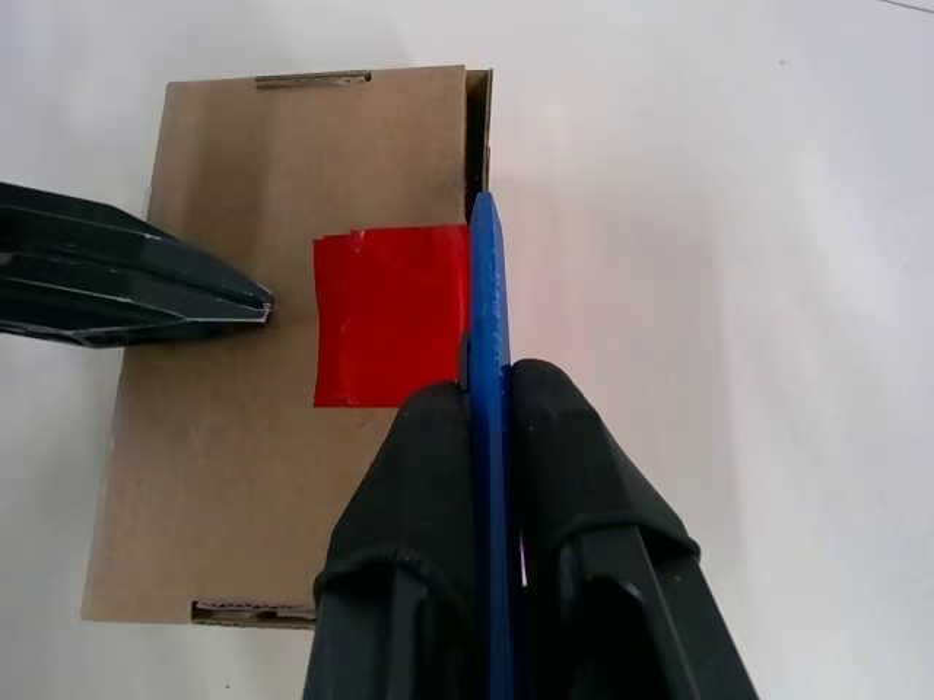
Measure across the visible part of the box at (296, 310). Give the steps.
True size ≈ 13.3 cm
Opposite edges: (245, 624), (336, 73)
Size in the image = √((336 - 245)² + (624 - 73)²) = 558 px
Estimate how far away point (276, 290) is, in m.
0.134
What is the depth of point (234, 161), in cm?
14.7
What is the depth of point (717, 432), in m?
0.199
